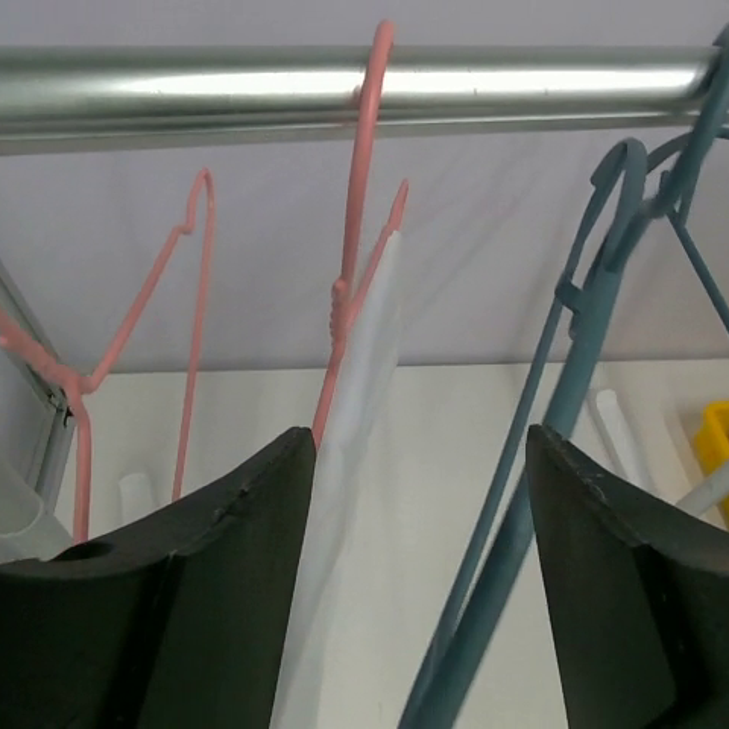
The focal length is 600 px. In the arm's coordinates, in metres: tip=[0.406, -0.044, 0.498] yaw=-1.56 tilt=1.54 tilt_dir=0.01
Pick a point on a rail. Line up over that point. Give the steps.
Rail: at (208, 88)
Spot straight below the gripper: (362, 716)
Offset right in the picture ≈ -0.052 m
Offset up in the picture ≈ 0.047 m
Picture right, in the arm's axes = (cos(yaw), sin(yaw)) = (cos(-1.56), sin(-1.56)) = (0.011, -1.000)
Picture up, in the arm's axes = (-sin(yaw), cos(yaw)) = (1.000, 0.011)
Move = offset right × picture right + offset up × picture up = -0.052 × (0.011, -1.000) + 0.047 × (1.000, 0.011) = (0.046, 0.053) m
New position = tip + move = (0.406, -0.044) + (0.046, 0.053) = (0.452, 0.009) m
Length of the move = √(0.046² + 0.053²) = 0.070 m
Lined up to begin with (within 0.02 m)? 0.070 ≥ 0.02, so no
